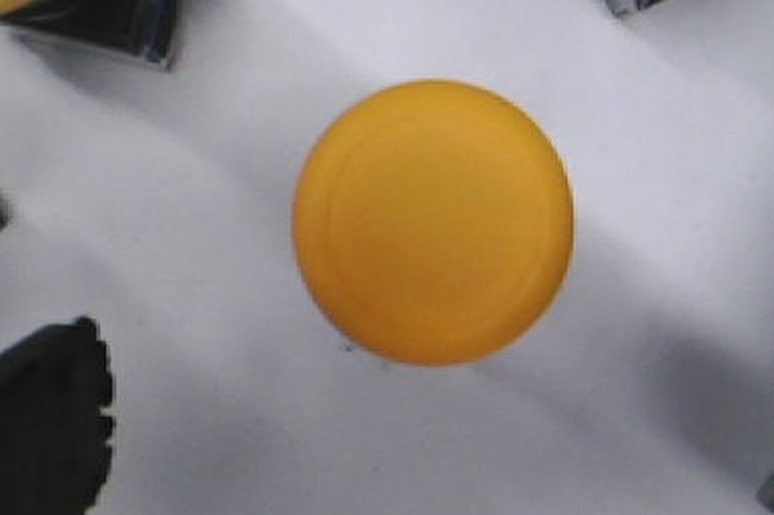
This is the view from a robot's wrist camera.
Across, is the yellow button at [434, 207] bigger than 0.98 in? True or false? true
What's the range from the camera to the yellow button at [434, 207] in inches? 5.1 in
